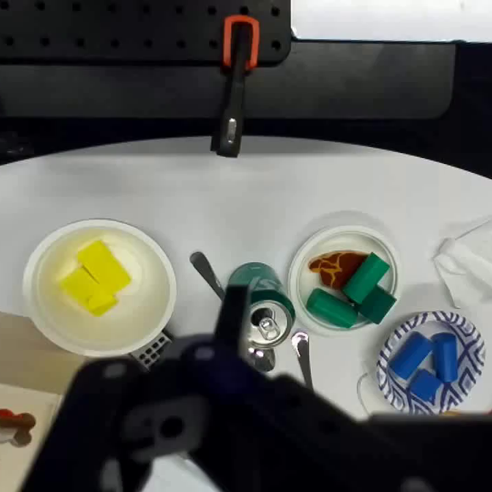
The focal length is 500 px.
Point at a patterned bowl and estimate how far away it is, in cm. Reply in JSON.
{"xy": [471, 356], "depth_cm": 71.0}
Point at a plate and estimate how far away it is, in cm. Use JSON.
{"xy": [296, 283], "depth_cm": 63.7}
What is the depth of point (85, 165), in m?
0.564
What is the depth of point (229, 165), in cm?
59.5
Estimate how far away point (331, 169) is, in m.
0.620
